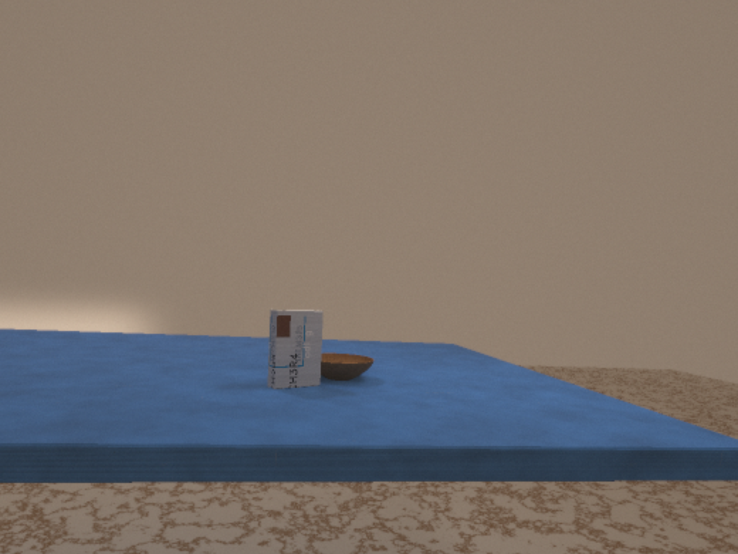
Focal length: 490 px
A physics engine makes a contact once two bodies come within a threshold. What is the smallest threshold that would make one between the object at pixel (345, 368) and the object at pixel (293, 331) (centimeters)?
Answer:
0.8
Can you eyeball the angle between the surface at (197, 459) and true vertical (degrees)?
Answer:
0
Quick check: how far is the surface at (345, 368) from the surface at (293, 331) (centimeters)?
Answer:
9.0
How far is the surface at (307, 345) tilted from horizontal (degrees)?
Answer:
90
